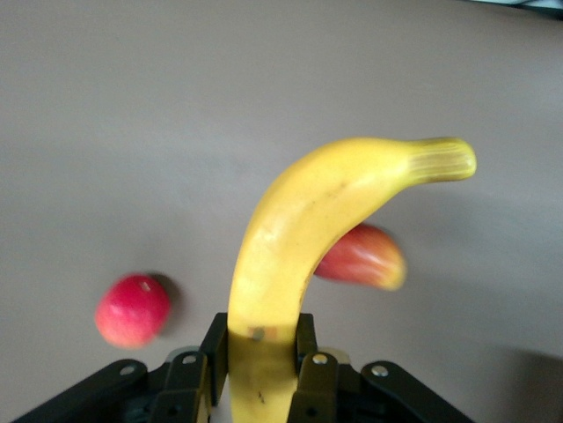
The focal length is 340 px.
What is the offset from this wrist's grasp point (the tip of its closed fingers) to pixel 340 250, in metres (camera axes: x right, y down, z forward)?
(0.065, -0.028, 0.167)

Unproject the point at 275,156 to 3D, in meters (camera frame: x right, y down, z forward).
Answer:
(-0.010, -0.067, 0.392)

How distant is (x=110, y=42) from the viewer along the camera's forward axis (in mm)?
415

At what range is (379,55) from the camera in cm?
36.8

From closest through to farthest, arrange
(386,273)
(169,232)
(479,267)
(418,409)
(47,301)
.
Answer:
(418,409) → (386,273) → (479,267) → (169,232) → (47,301)

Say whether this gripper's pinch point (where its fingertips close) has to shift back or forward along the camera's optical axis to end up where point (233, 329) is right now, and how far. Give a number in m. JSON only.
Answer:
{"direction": "back", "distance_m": 0.023}

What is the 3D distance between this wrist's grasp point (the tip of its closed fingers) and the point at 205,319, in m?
0.275

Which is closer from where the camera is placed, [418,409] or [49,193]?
[418,409]

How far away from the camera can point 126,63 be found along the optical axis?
414 mm

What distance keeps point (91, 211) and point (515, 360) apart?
1.721 ft

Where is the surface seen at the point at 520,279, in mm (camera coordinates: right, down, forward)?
(250, 68, 358)

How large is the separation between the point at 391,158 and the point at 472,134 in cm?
28.0

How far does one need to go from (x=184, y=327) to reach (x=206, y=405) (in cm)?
33.1

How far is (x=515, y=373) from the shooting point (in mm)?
364

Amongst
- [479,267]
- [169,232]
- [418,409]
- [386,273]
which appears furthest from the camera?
[169,232]

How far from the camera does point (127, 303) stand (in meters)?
0.363

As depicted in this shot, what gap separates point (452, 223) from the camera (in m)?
0.366

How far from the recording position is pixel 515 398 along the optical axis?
1.197 ft

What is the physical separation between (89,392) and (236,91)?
355mm

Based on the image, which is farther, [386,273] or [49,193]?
[49,193]

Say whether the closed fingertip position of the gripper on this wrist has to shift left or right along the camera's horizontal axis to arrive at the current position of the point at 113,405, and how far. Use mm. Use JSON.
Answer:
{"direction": "left", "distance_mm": 40}

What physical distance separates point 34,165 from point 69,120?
0.077 metres

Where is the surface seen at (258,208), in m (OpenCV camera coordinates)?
(-0.011, -0.003, 0.140)

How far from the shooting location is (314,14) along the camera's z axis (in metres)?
0.376

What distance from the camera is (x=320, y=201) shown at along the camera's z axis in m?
0.130
